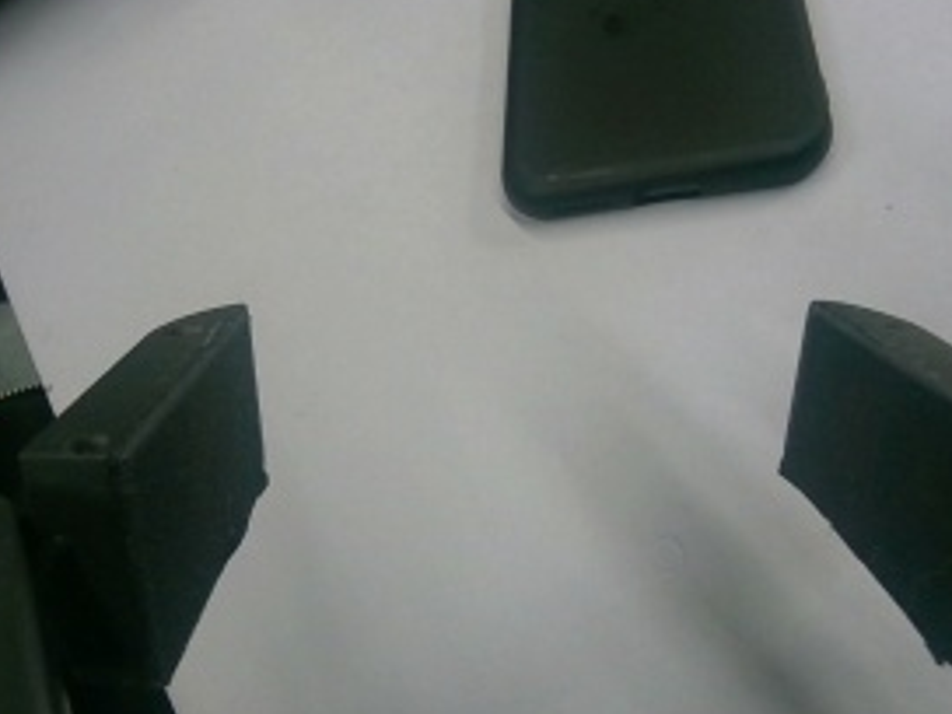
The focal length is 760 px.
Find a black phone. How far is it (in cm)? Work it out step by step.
Location: (666, 110)
Opposite edges: (509, 82), (820, 82)
Span in pixels = 820 − 509 = 311 px
True span ≈ 7.8 cm
Depth = focal length × true span / span in pixels = 760 × 7.8 / 311 = 19.1 cm
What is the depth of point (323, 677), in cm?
15.6
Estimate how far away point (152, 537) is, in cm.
7.2
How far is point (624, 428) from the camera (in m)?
0.160
